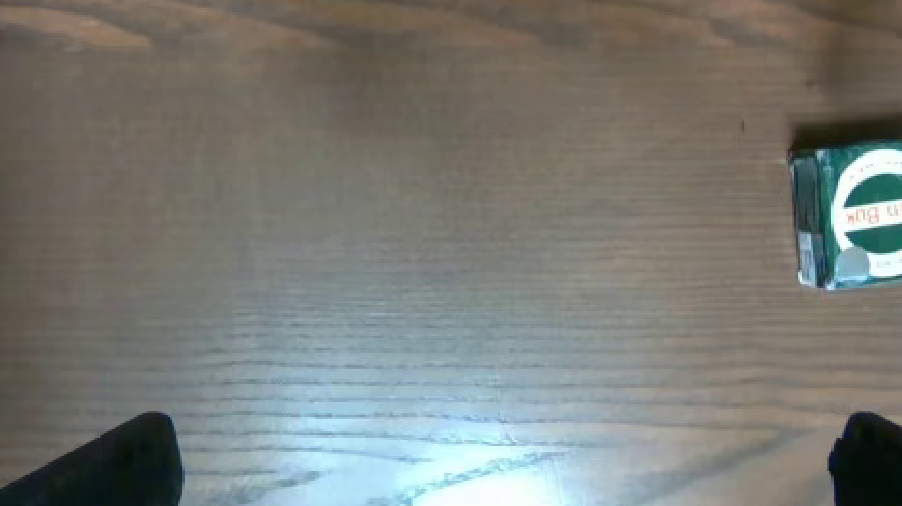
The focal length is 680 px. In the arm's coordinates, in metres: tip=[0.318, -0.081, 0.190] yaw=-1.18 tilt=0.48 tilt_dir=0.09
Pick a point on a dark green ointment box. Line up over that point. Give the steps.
Dark green ointment box: at (874, 227)
Spot straight below the gripper: (429, 291)
Error right in the picture ≈ 0.190 m
Error up in the picture ≈ 0.031 m
Picture right, in the arm's axes = (cos(yaw), sin(yaw)) = (cos(-1.18), sin(-1.18)) = (0.381, -0.925)
Picture up, in the arm's axes = (-sin(yaw), cos(yaw)) = (0.925, 0.381)
Move = error right × picture right + error up × picture up = 0.190 × (0.381, -0.925) + 0.031 × (0.925, 0.381) = (0.101, -0.164) m
Goal = tip + move = (0.318, -0.081) + (0.101, -0.164) = (0.419, -0.245) m
Distance to move = √(0.101² + (-0.164)²) = 0.193 m
Lined up before the move (within 0.02 m)? 0.193 ≥ 0.02, so no
